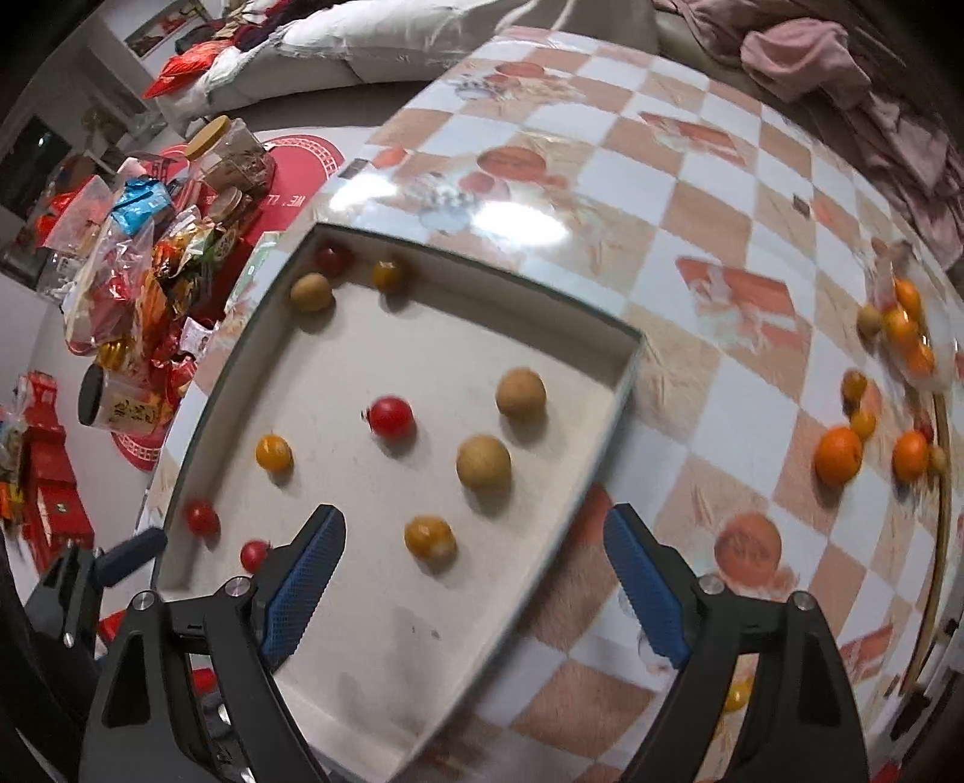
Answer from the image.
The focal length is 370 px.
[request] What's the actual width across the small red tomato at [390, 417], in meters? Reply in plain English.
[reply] The breadth of the small red tomato at [390, 417] is about 0.023 m.
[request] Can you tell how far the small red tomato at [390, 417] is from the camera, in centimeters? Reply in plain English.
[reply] The small red tomato at [390, 417] is at a depth of 17.9 cm.
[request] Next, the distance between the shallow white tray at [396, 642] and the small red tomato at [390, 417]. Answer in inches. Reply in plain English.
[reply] Straight-line distance, the shallow white tray at [396, 642] to the small red tomato at [390, 417]: 4.8 in.
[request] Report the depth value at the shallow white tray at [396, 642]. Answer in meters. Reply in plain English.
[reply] Measured from the camera, the shallow white tray at [396, 642] is 0.170 m away.
